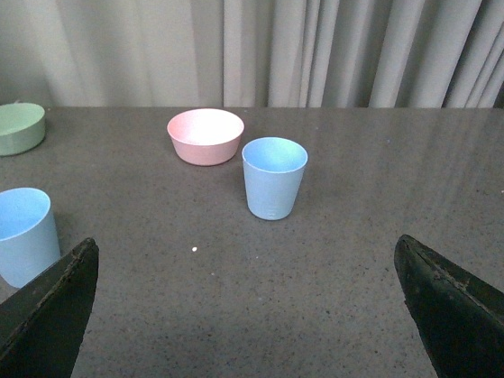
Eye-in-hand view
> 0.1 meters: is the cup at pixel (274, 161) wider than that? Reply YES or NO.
NO.
